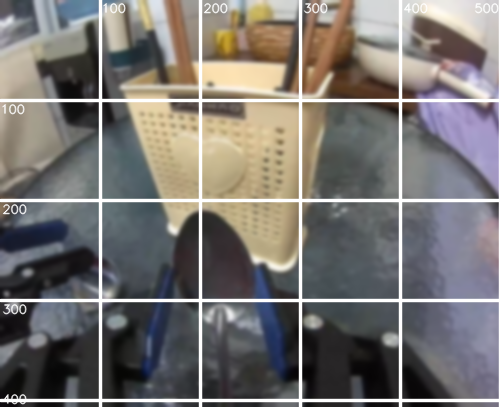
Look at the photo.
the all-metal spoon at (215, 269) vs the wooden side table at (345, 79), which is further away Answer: wooden side table
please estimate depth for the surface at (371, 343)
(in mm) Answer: 75
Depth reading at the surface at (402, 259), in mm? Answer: 240
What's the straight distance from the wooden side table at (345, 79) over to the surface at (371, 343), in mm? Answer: 787
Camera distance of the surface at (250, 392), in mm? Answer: 157
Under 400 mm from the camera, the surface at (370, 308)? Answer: yes
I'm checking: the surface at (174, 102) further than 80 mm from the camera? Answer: yes
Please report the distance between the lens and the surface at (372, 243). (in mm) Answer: 258
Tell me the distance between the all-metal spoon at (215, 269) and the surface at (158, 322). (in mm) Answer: 44
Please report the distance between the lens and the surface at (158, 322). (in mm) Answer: 83
